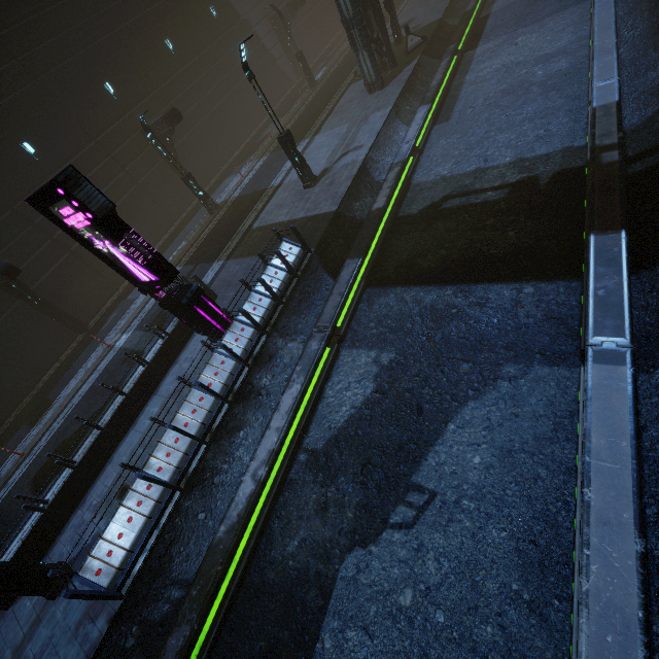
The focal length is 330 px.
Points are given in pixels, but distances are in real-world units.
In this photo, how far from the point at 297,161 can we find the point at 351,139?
3.95 meters

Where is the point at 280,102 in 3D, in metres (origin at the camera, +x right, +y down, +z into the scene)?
(-4.40, -20.41, 29.62)

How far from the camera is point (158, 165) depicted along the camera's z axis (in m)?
21.7

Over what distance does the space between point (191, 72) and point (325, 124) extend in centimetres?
1153

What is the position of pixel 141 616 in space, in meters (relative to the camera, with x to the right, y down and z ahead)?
(-4.20, 6.40, 7.36)

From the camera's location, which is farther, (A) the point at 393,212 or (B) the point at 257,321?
(A) the point at 393,212

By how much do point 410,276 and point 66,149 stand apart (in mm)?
20129

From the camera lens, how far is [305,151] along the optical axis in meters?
18.8

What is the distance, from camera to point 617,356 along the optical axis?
5.87 m

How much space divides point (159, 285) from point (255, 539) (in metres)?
7.03

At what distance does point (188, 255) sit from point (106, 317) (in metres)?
5.79

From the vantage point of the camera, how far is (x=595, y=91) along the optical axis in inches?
412

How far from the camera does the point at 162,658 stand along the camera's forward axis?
6504 millimetres

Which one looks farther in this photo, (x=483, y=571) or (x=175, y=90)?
(x=175, y=90)

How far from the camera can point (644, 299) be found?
22.4ft

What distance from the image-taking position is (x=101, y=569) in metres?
7.39

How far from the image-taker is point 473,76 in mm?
16844

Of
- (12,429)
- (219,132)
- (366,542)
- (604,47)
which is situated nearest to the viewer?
(366,542)

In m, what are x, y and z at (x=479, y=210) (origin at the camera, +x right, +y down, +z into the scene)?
(4.92, -3.91, 10.83)

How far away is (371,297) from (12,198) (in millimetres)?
18691

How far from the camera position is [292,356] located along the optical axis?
10.5 meters

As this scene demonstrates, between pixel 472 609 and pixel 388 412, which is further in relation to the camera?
pixel 388 412

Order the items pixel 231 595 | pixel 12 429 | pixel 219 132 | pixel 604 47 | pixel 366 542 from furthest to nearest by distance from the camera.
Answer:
pixel 219 132 > pixel 12 429 > pixel 604 47 > pixel 231 595 > pixel 366 542
